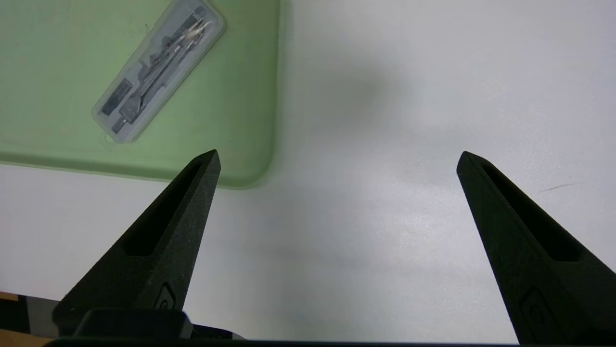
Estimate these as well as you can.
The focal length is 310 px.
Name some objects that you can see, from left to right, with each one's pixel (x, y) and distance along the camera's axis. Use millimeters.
- green tray: [57, 58], 246 mm
- clear plastic case: [187, 29], 216 mm

